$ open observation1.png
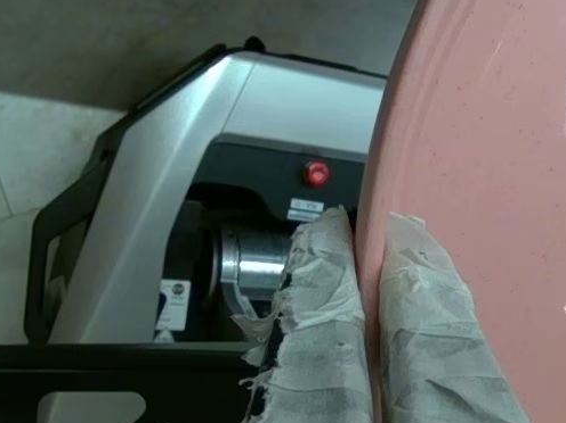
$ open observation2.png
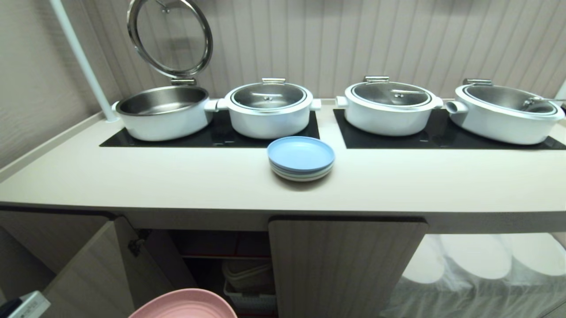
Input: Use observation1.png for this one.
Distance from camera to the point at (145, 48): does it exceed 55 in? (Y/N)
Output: N.
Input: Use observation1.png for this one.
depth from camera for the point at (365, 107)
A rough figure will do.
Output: Around 33 in.
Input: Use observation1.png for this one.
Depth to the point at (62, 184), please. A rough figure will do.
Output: It's roughly 39 in from the lens.
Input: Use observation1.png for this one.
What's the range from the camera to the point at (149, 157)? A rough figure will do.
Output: 31 in, roughly.
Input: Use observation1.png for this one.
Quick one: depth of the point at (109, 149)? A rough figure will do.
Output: It's about 32 in away.
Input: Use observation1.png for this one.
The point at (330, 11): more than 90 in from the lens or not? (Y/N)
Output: N.
